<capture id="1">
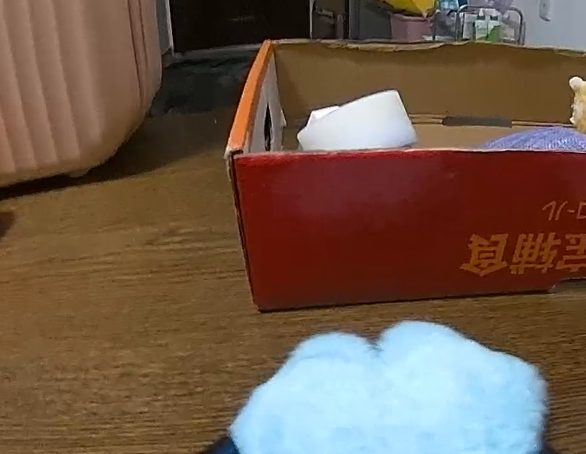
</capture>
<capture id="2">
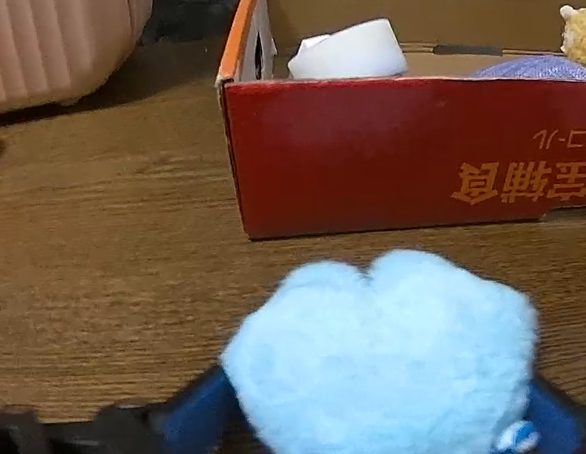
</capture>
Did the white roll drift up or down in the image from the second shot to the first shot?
down

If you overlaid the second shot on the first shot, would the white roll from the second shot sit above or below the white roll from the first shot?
above

